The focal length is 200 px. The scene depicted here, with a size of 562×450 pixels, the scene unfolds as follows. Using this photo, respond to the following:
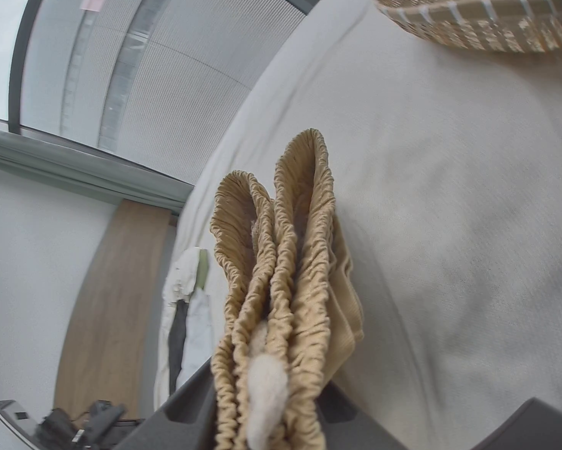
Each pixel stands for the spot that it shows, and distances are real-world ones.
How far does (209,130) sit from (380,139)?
46.00 inches

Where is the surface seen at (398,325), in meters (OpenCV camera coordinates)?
(0.093, 0.074, 0.130)

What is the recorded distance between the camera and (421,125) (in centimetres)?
16.2

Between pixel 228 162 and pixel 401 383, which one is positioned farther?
pixel 228 162

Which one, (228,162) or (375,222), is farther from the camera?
(228,162)

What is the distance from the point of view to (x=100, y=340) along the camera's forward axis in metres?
0.59

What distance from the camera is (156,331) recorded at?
798 millimetres

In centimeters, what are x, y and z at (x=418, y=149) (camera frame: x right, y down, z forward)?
(12.7, -7.2, 16.0)

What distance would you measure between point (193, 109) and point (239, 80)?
0.31 m

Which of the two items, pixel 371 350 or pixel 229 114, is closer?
pixel 371 350

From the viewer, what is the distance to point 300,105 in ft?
1.26

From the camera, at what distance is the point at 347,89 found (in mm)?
274

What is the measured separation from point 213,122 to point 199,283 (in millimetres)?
993

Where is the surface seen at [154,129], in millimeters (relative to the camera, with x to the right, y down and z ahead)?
(-768, -620, 1039)

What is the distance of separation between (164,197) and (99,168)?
0.49m

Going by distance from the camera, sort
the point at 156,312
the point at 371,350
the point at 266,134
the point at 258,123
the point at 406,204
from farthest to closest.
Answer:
1. the point at 156,312
2. the point at 258,123
3. the point at 266,134
4. the point at 406,204
5. the point at 371,350

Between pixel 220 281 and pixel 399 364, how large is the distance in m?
0.39

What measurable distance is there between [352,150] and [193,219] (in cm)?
81.9

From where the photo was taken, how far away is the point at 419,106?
0.549 feet

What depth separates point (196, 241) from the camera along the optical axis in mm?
690

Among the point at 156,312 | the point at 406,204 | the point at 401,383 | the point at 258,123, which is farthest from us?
the point at 156,312

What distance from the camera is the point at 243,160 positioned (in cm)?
54.5

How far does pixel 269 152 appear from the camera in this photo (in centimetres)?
41.9
